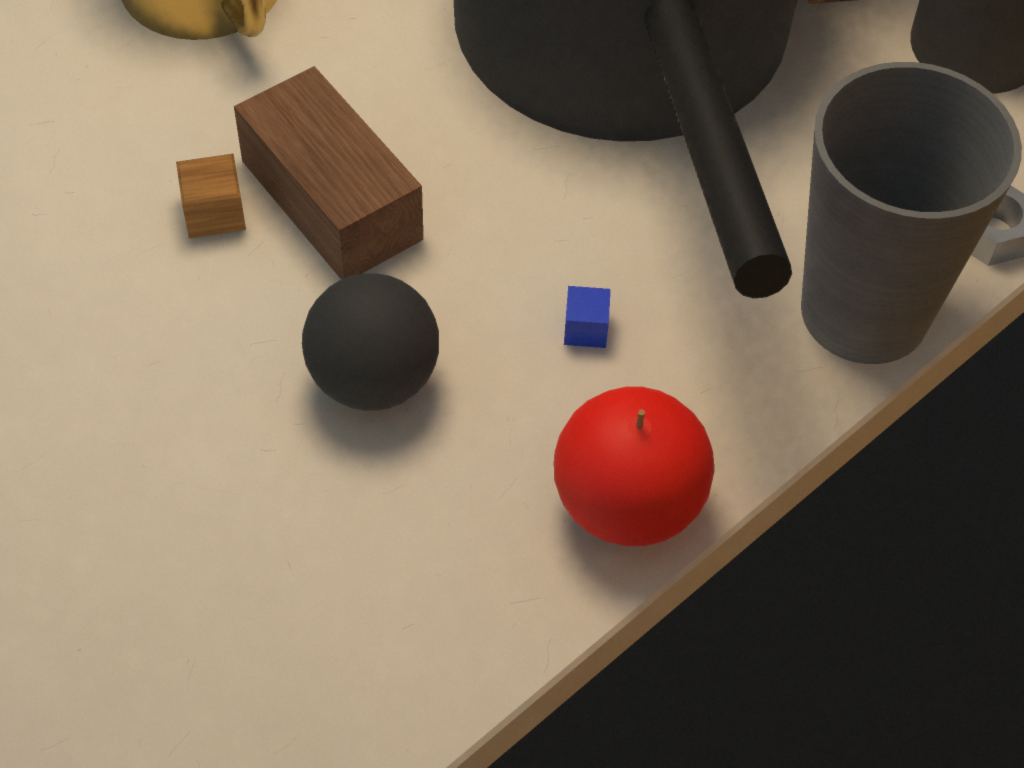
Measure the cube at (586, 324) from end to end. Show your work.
Actual size ~ 2.5 cm
Endpoints: (585, 346), (589, 287)
Size in pixels = sqrt((589 - 585)**2 + (346 - 287)**2) = 59 px
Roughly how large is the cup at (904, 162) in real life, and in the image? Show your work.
Actual size ~ 12.8 cm
Endpoints: (809, 331), (956, 72)
Size in pixels = sqrt((956 - 809)**2 + (331 - 72)**2) = 298 px
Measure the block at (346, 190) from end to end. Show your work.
Actual size ~ 9.5 cm
Endpoints: (263, 91), (398, 253)
Size in pixels = sqrt((398 - 263)**2 + (253 - 91)**2) = 211 px
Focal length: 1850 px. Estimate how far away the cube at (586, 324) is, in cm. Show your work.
Distance = focal length * actual size / size in pixels = 1850 * 2.5 / 59 = 78.4 cm
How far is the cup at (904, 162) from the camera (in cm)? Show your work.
Distance = focal length * actual size / size in pixels = 1850 * 12.8 / 298 = 79.5 cm
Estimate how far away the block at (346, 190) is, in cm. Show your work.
Distance = focal length * actual size / size in pixels = 1850 * 9.5 / 211 = 83.3 cm
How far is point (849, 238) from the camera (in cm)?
72.6
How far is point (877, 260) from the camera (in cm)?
72.7
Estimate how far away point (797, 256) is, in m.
0.830
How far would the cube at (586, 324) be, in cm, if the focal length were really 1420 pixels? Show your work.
Distance = focal length * actual size / size in pixels = 1420 * 2.5 / 59 = 60.2 cm
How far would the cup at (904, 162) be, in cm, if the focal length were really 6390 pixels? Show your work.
Distance = focal length * actual size / size in pixels = 6390 * 12.8 / 298 = 274.5 cm
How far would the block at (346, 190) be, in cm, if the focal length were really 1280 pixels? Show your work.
Distance = focal length * actual size / size in pixels = 1280 * 9.5 / 211 = 57.6 cm
